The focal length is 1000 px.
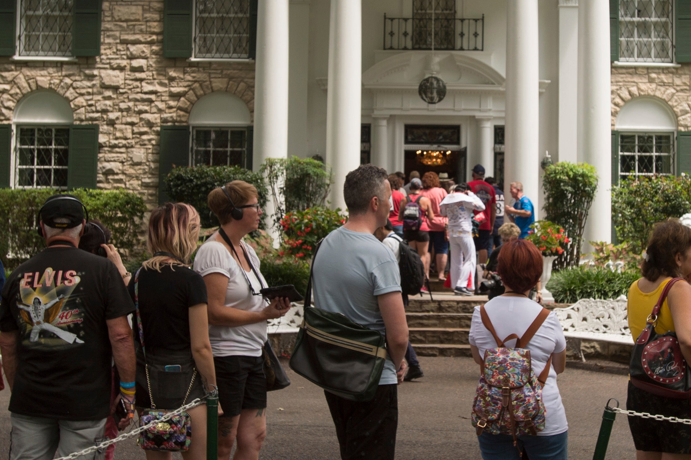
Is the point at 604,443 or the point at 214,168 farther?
the point at 214,168

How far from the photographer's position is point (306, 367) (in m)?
4.45

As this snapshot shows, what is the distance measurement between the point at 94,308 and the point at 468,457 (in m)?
3.47

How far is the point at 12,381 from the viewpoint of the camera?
188 inches

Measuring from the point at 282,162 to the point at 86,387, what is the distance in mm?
11947

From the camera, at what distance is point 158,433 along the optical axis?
4.74 m

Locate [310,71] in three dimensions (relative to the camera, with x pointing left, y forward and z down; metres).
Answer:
(0.67, 19.71, -3.14)

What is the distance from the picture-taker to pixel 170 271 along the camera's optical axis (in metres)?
4.80

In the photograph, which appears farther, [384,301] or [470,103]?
[470,103]

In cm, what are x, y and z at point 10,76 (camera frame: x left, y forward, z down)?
(655, 2026, -304)

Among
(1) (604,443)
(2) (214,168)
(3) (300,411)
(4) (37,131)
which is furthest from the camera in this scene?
(4) (37,131)

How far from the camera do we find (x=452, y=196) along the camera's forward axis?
1352 cm

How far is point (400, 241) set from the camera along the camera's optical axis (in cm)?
1073

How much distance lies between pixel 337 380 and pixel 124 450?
11.7ft

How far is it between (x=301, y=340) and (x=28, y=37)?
17456 millimetres

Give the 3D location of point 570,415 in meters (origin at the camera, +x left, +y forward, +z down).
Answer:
(-1.99, 8.71, 1.64)

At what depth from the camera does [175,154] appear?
19.8m

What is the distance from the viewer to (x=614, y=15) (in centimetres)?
1908

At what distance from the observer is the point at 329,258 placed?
4510mm

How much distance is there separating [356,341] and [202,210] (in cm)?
1279

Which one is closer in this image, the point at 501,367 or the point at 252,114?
the point at 501,367

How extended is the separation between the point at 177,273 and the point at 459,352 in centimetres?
767

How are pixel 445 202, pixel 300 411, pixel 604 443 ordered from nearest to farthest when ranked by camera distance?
pixel 604 443, pixel 300 411, pixel 445 202
